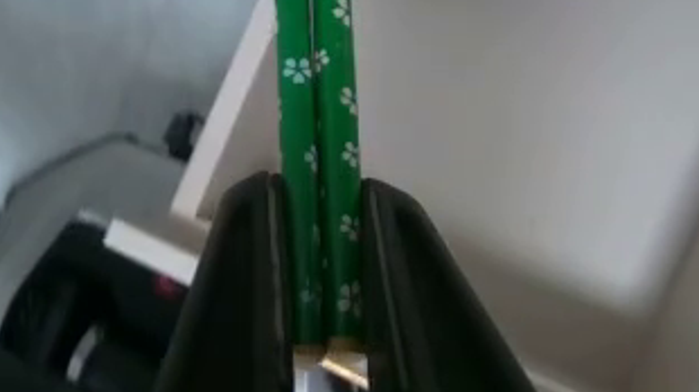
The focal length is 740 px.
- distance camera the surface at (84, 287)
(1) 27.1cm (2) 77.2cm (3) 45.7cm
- (2)
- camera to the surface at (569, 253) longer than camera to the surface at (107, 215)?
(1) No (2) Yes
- (1)
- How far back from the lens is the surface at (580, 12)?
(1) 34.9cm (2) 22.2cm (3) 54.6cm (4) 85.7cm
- (3)
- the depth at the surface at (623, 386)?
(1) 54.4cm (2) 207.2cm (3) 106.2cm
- (1)
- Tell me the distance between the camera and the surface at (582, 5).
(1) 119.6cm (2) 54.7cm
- (2)
